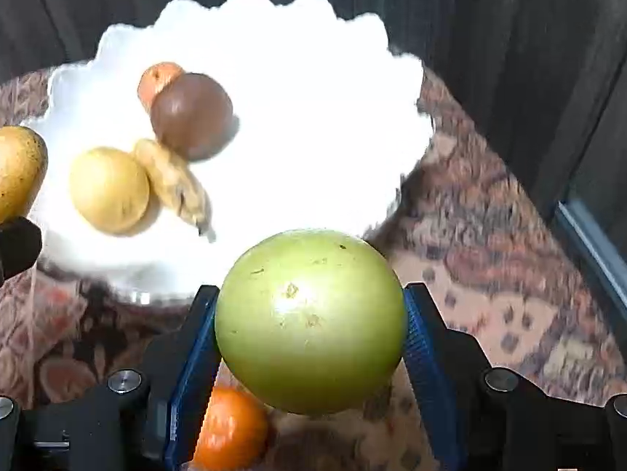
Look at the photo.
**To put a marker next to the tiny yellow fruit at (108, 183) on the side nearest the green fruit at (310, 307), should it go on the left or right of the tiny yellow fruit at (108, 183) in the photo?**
right

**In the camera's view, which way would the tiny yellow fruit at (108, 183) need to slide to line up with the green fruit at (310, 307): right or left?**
right

